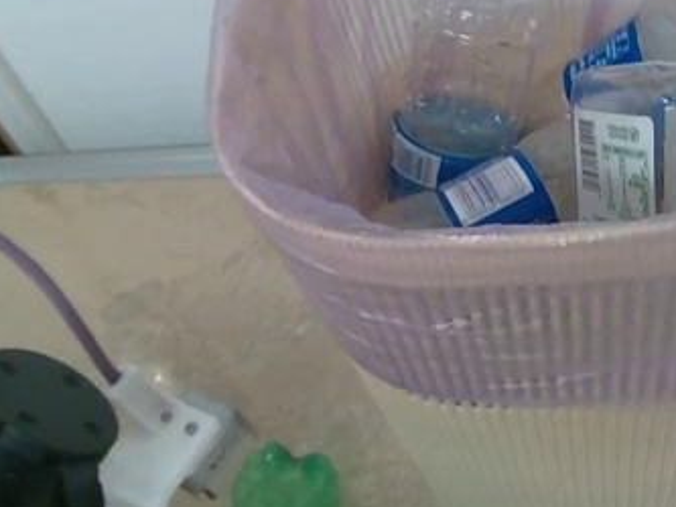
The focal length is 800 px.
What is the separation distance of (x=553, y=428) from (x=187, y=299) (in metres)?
0.397

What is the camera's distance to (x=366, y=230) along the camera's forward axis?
7.97 inches

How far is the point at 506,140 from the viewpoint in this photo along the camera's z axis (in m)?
0.395

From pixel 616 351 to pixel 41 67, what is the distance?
729 millimetres

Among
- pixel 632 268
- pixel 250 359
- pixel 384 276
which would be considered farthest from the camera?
pixel 250 359

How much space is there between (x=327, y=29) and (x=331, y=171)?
67 mm

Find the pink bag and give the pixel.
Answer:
(344,29)

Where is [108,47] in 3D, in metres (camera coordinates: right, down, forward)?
(-0.219, -0.196, 0.765)

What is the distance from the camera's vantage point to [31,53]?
0.796m

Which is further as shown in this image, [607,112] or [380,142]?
[380,142]

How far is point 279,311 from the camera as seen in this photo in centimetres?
59.1

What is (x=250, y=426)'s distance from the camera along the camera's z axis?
0.537 m

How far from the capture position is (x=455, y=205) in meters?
0.350

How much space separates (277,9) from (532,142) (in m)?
0.126

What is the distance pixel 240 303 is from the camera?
23.89 inches

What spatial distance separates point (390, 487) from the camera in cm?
48.0

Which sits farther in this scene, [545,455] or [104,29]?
[104,29]

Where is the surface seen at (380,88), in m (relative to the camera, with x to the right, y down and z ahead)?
(0.022, -0.084, 0.413)
